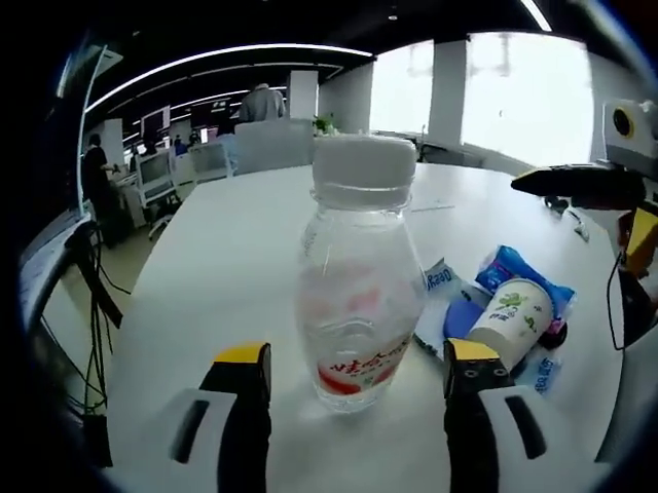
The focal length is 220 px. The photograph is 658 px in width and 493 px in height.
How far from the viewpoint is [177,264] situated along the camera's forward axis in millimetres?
278

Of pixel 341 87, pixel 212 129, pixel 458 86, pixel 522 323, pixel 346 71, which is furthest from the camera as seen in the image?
pixel 341 87

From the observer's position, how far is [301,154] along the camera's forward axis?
110.6 cm

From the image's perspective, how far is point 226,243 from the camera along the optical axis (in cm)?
33.7

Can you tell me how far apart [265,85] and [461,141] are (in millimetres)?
2561

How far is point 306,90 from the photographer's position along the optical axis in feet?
14.296

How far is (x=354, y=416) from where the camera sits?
5.30 inches

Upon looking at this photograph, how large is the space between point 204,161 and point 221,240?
2.007 metres

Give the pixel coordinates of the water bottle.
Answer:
[357, 288]

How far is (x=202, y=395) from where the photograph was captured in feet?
0.172

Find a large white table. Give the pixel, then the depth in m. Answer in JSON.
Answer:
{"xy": [216, 257], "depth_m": 0.301}

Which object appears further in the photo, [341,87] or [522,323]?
[341,87]

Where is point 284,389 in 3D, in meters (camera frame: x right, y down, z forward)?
(-0.055, 0.114, 0.150)

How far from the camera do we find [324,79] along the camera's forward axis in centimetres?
483.7

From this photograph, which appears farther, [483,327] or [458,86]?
[458,86]

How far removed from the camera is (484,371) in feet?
0.228

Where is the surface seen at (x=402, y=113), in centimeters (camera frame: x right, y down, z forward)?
(92.2, -245.2, 318.0)

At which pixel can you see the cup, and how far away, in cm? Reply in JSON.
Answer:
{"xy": [504, 318], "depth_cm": 13.5}

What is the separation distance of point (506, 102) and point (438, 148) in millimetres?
1168

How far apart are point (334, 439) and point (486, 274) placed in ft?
0.807
